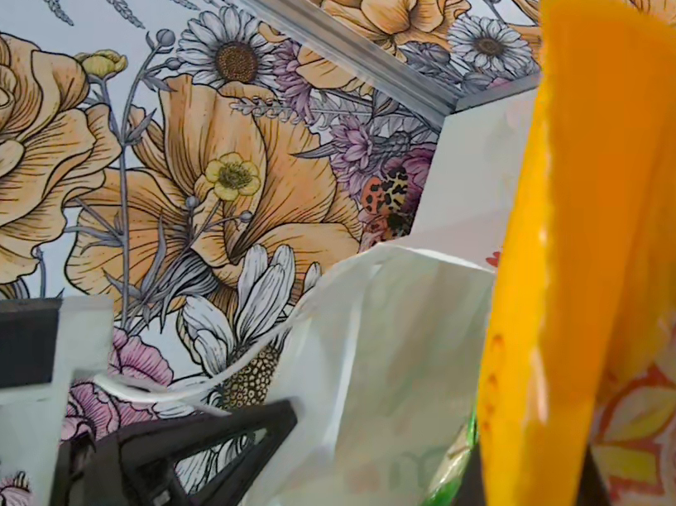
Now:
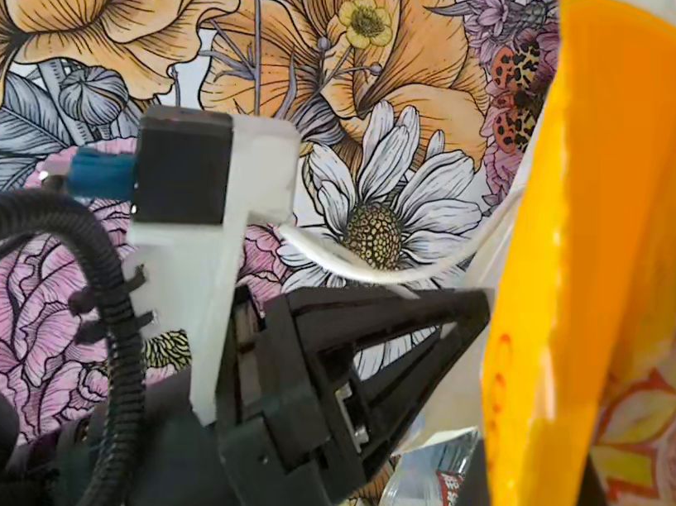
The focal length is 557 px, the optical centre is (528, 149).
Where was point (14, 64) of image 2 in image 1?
out of view
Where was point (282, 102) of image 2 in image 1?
[152, 262]
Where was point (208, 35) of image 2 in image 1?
[73, 212]
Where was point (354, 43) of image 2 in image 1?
[223, 196]
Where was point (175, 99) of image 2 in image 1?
[40, 277]
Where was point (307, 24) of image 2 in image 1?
[174, 187]
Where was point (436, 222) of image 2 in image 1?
hidden
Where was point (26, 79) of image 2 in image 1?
out of view
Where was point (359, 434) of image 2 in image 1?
out of view
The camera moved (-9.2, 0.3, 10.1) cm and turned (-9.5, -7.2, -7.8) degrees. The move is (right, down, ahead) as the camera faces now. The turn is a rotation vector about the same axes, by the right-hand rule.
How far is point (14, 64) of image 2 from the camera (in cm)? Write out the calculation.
Same point in image 1: out of view, so can't triangulate
Depth ≈ 48.3 cm
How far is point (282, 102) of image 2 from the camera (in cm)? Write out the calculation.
Same point in image 1: (152, 262)
Lens distortion: small, but non-square pixels can throw off triangulation
Depth ≈ 61.2 cm
